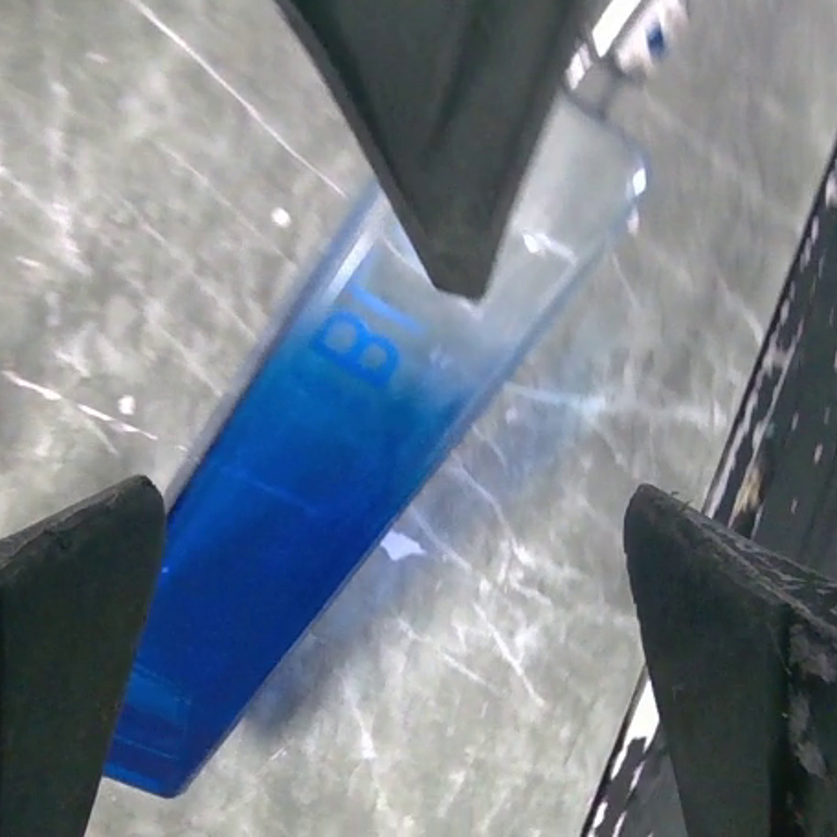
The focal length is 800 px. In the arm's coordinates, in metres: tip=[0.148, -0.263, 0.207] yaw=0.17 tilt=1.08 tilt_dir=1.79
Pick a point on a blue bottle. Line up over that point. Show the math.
Blue bottle: pixel (384, 364)
Spot straight below the gripper: (449, 529)
Gap right in the image ≈ -0.010 m
Gap up in the image ≈ 0.039 m
Image right, in the arm's axes = (cos(yaw), sin(yaw)) = (cos(0.17), sin(0.17)) = (0.986, 0.169)
Image up, in the arm's axes = (-sin(yaw), cos(yaw)) = (-0.169, 0.986)
Move = gap right * image right + gap up * image up = -0.010 * (0.986, 0.169) + 0.039 * (-0.169, 0.986) = (-0.016, 0.037) m
Target = tip + move = (0.148, -0.263) + (-0.016, 0.037) = (0.132, -0.226) m
Length of the move = sqrt((-0.016)^2 + 0.037^2) = 0.040 m
Already lined up (within 0.02 m)? 0.040 >= 0.02, so no
